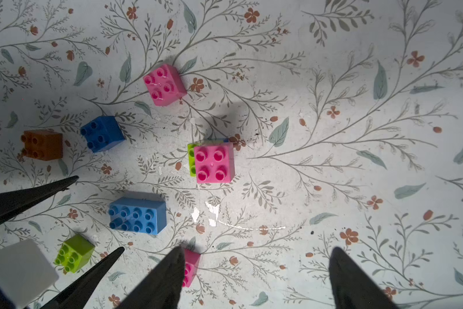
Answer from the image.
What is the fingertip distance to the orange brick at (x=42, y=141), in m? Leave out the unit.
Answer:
0.311
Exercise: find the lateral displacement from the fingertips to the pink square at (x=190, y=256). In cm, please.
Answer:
left by 8.8
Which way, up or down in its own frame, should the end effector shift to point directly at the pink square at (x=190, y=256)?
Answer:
down
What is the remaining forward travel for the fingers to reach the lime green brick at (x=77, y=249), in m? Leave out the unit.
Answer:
0.111
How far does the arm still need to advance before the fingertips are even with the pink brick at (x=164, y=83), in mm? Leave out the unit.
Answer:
146
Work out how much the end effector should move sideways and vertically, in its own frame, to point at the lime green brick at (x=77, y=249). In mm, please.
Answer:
left by 246 / down by 144
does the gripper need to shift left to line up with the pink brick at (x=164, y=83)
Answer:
Yep.
